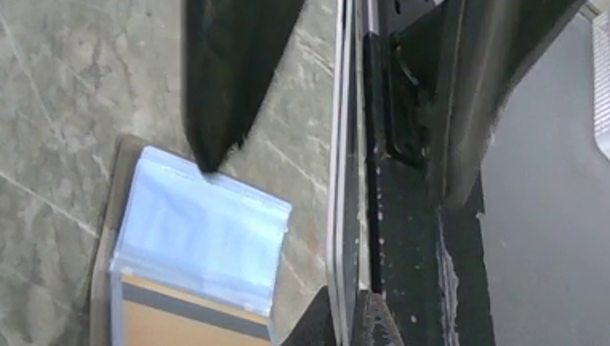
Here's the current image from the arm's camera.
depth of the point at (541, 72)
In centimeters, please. 77.7 centimeters or so.
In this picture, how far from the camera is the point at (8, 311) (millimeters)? Roughly 323 millimeters.
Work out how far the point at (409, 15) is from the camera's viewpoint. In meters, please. The point at (409, 15) sits about 0.620 meters away.
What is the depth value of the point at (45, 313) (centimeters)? About 33.2 centimeters.
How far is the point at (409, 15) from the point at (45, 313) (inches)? I get 16.3 inches.
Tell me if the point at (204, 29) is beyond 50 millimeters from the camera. Yes
